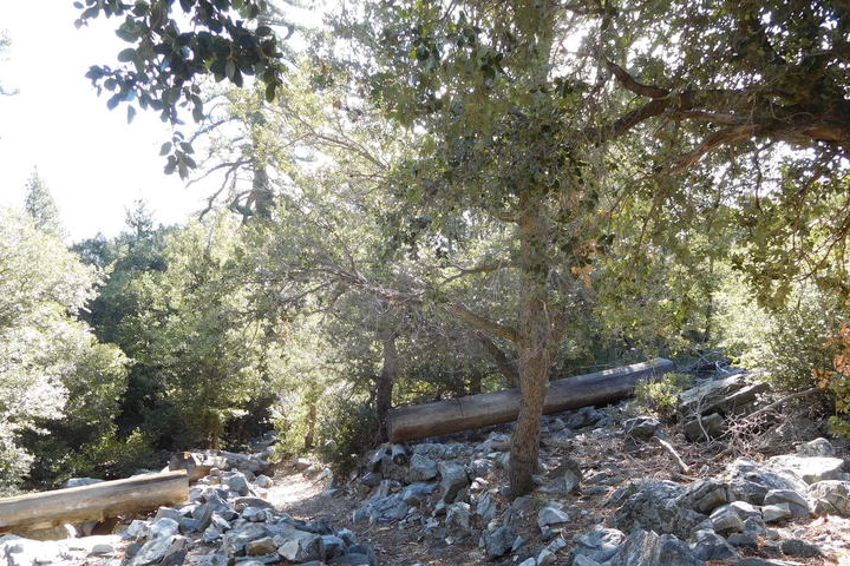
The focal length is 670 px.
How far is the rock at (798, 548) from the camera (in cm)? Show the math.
Edges: (780, 545), (823, 553)
Physical size ≈ 32.3 cm
Apparent size = √((823 - 780)² + (553 - 545)²) = 44 px
Distance = focal length × physical size / apparent size = 670 × 32.3 / 44 = 491.8 cm
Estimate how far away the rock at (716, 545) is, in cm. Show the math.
Edges: (695, 531), (735, 557)
Physical size ≈ 36.1 cm
Apparent size = √((735 - 695)² + (557 - 531)²) = 48 px
Distance = focal length × physical size / apparent size = 670 × 36.1 / 48 = 503.9 cm
